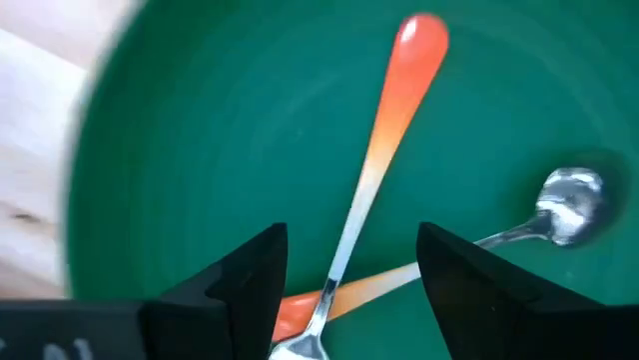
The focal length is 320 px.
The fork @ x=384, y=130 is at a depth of 5.1 in.
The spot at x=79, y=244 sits 4.8 in from the camera.
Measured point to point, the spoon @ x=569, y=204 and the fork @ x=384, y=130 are 2.9 in apart.
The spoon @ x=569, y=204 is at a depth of 4.7 in.
